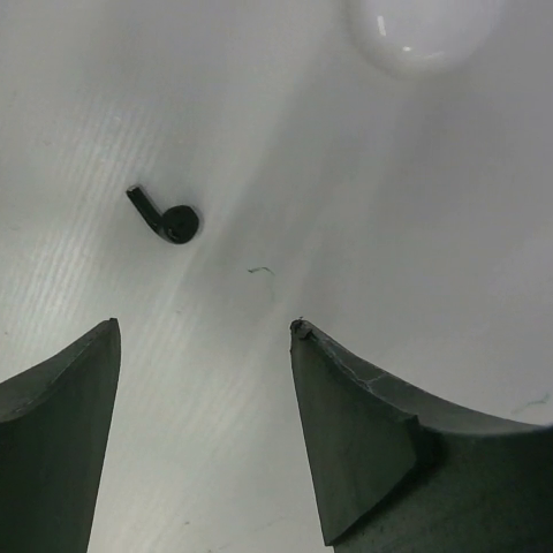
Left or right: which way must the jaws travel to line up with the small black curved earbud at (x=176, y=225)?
left
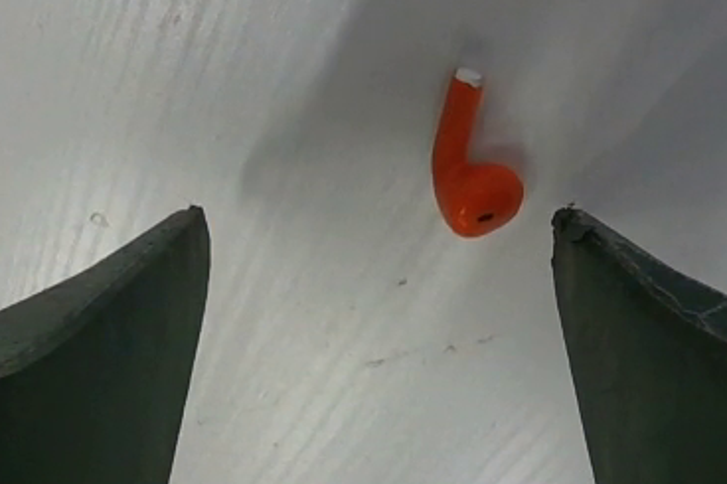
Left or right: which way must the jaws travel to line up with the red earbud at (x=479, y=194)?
right
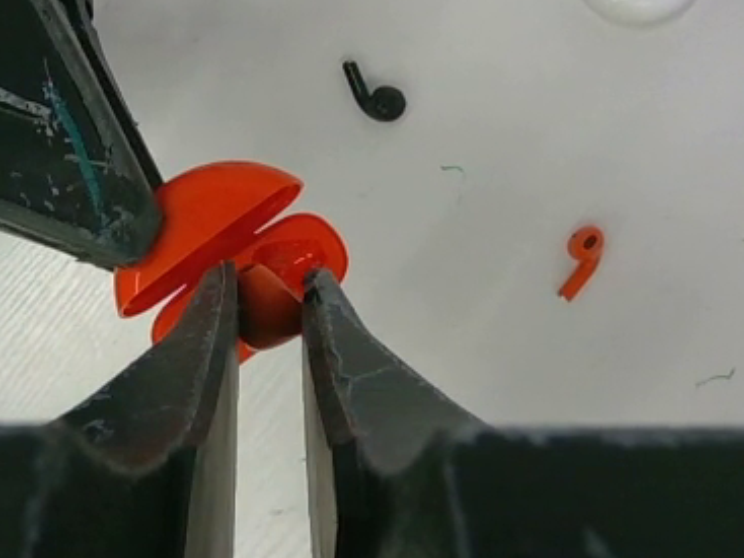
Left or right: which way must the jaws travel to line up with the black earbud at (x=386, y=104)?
right
